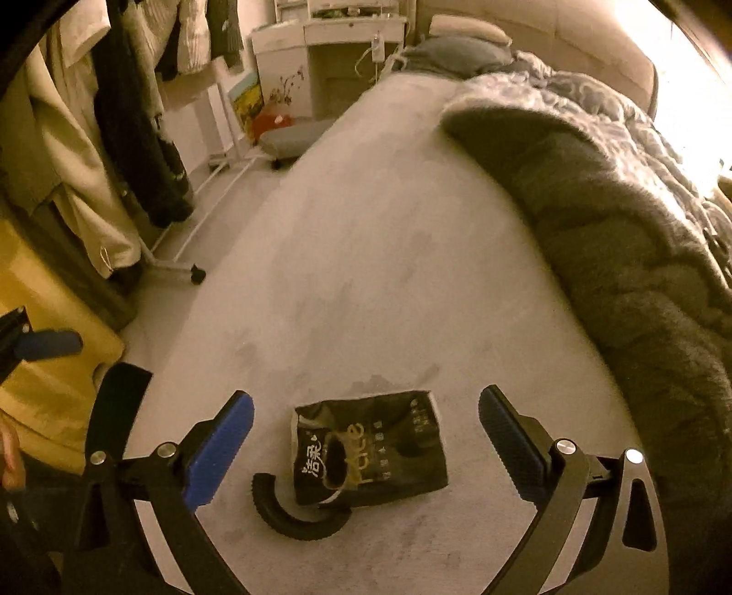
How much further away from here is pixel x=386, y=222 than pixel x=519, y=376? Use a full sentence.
Relative to pixel x=519, y=376, pixel x=386, y=222 is further back by 3.0 in.
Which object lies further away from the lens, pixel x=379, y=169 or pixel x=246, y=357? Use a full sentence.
Of pixel x=379, y=169 and pixel x=246, y=357, the more remote from the camera is pixel x=379, y=169.
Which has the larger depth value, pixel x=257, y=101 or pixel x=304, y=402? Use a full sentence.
Between pixel x=257, y=101 and pixel x=304, y=402, the object deeper in the scene is pixel x=257, y=101.
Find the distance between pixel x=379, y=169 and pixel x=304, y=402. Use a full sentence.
Going straight from pixel x=379, y=169 to pixel x=304, y=402 covers 9.8 in.
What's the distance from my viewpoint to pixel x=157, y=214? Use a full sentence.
The camera depth at pixel x=157, y=214 is 18.3 in.
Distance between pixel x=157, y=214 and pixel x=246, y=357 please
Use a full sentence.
The distance separating pixel x=157, y=214 and pixel x=246, y=357 is roughly 21.0 in.
